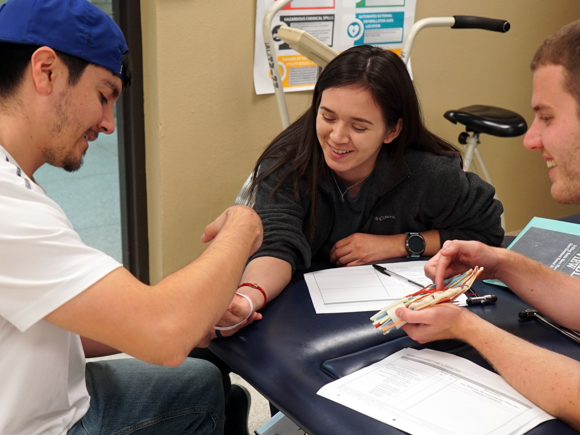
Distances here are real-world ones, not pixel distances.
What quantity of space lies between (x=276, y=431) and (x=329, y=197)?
1.92 ft

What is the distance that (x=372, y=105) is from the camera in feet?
5.66

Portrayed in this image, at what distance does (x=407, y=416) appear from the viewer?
1.03m

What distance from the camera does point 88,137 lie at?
4.15ft

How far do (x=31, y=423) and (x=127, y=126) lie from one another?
1600 mm

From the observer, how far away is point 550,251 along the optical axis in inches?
64.6

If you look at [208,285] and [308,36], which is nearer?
[208,285]

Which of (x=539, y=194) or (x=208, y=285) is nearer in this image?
(x=208, y=285)

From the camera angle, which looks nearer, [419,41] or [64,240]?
[64,240]

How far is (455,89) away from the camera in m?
3.24

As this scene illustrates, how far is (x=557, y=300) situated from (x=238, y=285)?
59 cm

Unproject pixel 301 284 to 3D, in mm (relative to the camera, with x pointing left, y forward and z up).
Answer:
(-24, 1512, -138)

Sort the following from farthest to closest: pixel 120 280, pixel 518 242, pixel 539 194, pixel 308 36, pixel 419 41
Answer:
pixel 539 194 → pixel 419 41 → pixel 308 36 → pixel 518 242 → pixel 120 280

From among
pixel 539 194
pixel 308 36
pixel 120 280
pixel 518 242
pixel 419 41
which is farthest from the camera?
pixel 539 194

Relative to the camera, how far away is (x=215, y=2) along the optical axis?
8.22 ft

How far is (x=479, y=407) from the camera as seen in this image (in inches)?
41.2

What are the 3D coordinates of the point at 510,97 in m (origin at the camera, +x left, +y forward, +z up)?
(-1.03, 3.44, 0.56)

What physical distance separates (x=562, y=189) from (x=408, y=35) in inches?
57.8

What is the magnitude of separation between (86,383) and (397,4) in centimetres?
208

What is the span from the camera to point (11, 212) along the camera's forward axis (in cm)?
100

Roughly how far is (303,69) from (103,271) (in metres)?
1.90

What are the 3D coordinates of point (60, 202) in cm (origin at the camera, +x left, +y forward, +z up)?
(103, 337, 7)

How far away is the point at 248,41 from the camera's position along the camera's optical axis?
103 inches
